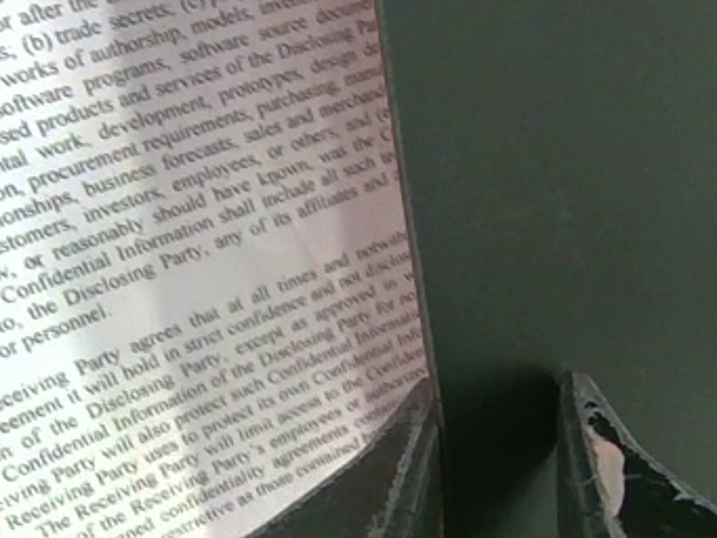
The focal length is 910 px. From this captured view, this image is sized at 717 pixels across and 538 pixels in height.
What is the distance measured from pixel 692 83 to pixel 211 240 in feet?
0.33

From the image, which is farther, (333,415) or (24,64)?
(333,415)

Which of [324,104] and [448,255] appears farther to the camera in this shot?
[324,104]

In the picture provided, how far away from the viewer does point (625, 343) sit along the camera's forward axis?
0.596ft

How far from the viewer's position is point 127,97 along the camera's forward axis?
6.66 inches

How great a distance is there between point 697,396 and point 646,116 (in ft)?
0.21

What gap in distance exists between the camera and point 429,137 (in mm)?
153

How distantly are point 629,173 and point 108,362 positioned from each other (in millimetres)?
105

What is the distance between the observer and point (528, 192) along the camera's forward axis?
0.17 metres

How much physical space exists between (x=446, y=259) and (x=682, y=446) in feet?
0.26

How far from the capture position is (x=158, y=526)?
0.18 m

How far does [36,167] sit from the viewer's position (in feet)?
0.54

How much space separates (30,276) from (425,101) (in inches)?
2.95

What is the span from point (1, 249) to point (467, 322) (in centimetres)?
8.0

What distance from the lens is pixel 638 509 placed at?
8.6 cm

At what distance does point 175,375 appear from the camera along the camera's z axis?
0.591 feet

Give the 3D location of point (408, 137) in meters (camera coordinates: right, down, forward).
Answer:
(0.009, -0.022, 0.151)

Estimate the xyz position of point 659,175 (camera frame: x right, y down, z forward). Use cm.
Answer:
(6.2, -1.9, 17.9)

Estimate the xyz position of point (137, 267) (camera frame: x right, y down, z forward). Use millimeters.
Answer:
(-39, 0, 174)

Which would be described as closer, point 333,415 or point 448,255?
point 448,255

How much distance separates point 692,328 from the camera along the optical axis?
7.52 inches
